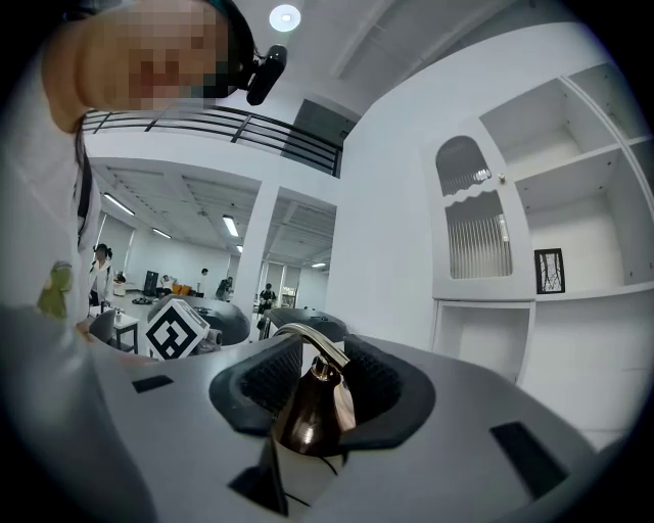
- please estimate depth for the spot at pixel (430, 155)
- Approximately 20.2 in
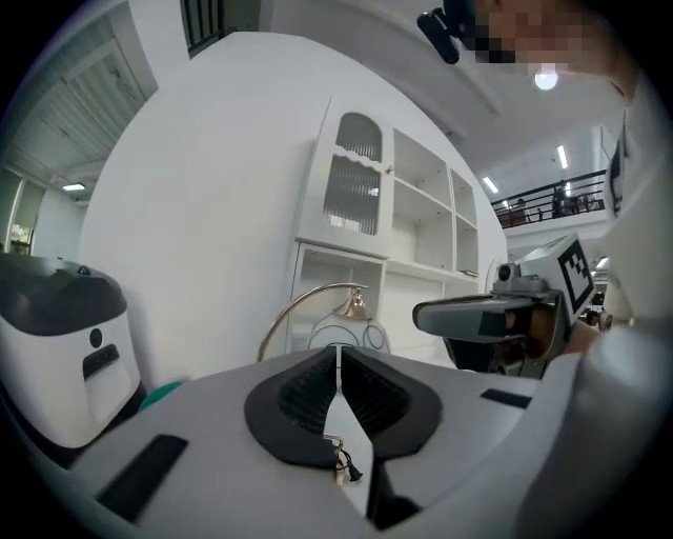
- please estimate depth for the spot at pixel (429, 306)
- Approximately 4.7 in
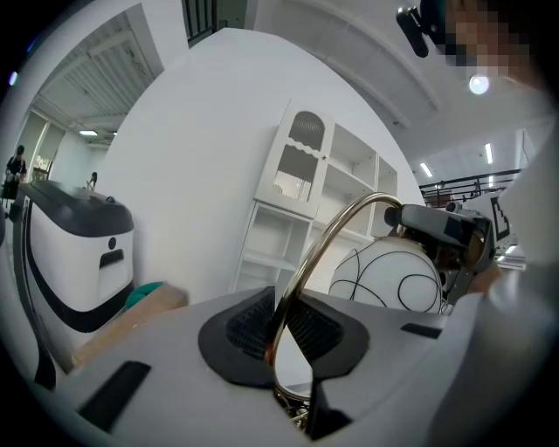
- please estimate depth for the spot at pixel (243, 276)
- Approximately 29.9 in
